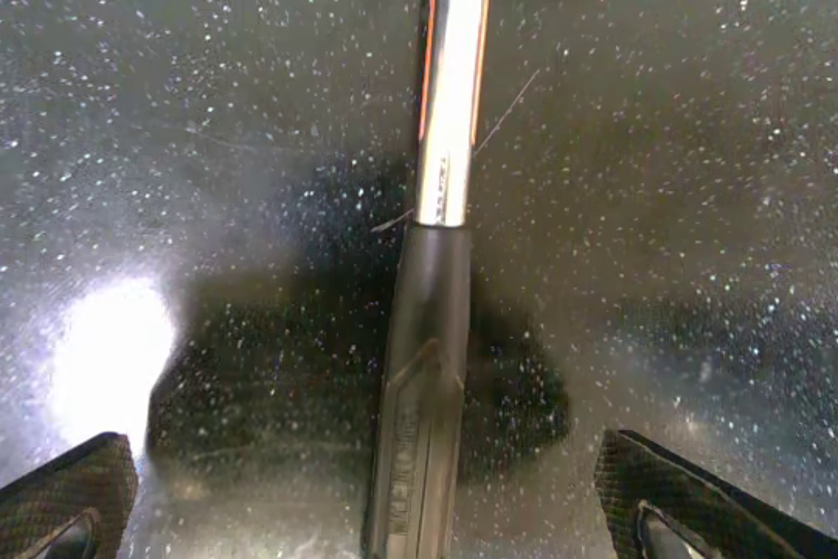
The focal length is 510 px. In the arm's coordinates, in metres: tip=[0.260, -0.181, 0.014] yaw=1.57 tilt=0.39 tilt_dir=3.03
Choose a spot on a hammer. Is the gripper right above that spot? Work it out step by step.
Hammer: pixel (432, 312)
Spot straight below the gripper: (366, 419)
Error right in the picture: about 0.012 m
Error up in the picture: about 0.025 m
Picture right, in the arm's axes = (cos(yaw), sin(yaw)) = (cos(1.57), sin(1.57)) = (0.001, 1.000)
Picture up, in the arm's axes = (-sin(yaw), cos(yaw)) = (-1.000, 0.001)
Move = error right * picture right + error up * picture up = 0.012 * (0.001, 1.000) + 0.025 * (-1.000, 0.001) = (-0.025, 0.012) m
Target = tip + move = (0.260, -0.181) + (-0.025, 0.012) = (0.235, -0.169) m
Length of the move = sqrt((-0.025)^2 + 0.012^2) = 0.028 m
Lined up (within 0.02 m)? 0.028 >= 0.02, so no
